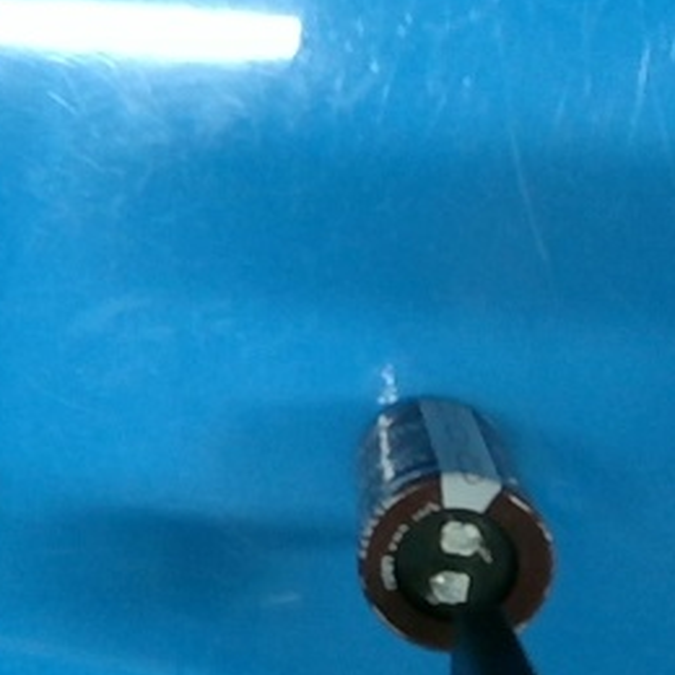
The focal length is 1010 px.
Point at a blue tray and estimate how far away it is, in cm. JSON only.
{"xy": [214, 58], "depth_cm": 18.7}
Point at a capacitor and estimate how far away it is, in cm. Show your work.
Location: (455, 541)
Endpoints: (362, 523), (543, 523)
Apparent span = 543 - 362 = 181 px
Actual span ≈ 2.8 cm
Depth = focal length · actual span / apparent span = 1010 · 2.8 / 181 = 15.6 cm
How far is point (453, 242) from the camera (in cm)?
19.0
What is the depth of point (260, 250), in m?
0.193
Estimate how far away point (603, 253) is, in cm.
18.8
